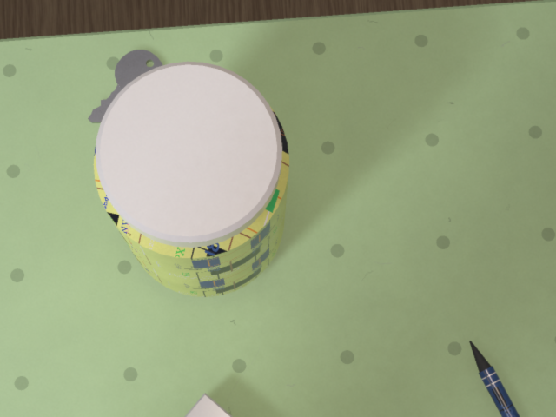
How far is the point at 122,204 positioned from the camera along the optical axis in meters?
0.465

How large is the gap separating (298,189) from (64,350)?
0.459ft

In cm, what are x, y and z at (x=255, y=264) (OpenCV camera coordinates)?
(-1.0, 2.5, 55.7)

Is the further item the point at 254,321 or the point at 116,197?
the point at 254,321

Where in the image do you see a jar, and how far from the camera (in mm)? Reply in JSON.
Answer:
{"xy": [195, 176], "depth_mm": 467}

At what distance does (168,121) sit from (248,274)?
4.76 inches

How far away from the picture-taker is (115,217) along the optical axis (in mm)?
483

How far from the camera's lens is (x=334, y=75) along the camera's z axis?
62.7 cm

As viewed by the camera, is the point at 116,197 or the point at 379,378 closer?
the point at 116,197

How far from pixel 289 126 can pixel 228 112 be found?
0.151m

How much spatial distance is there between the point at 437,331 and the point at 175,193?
0.191 meters

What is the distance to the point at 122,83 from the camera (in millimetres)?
621

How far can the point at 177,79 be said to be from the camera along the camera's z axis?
475 millimetres

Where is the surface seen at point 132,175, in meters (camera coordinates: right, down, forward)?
(-0.056, -0.012, 0.467)

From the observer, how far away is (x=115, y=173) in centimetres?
46.7

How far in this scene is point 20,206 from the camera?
611mm

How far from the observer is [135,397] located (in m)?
0.593

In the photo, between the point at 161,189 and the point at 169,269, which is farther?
the point at 169,269
